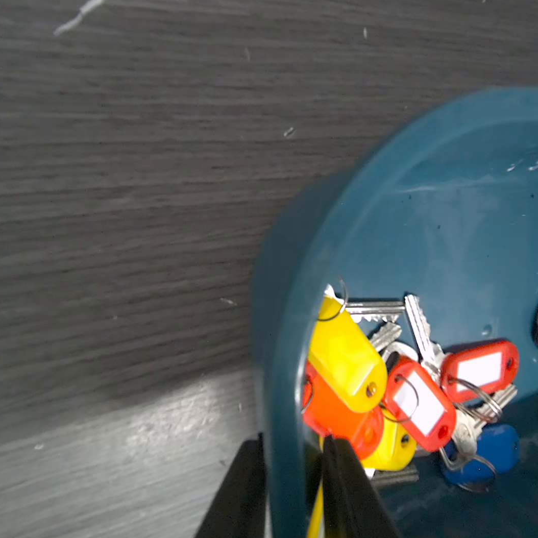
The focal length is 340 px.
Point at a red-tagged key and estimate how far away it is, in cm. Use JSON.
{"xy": [418, 404], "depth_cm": 12.9}
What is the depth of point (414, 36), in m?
0.122
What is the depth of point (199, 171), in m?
0.104
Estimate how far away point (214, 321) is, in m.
0.114
